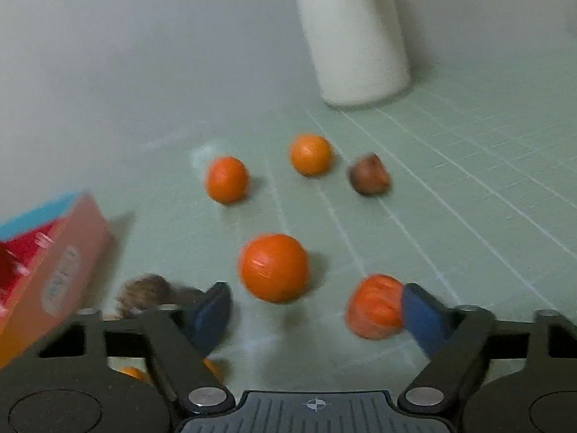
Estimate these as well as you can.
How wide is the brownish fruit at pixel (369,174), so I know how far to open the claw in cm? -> 2.9 cm
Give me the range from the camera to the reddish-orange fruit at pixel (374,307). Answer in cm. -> 16.0 cm
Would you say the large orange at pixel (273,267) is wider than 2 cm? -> Yes
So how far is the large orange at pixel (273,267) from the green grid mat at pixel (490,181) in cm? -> 17.0 cm
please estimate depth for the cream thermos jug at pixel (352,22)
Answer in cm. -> 39.3 cm
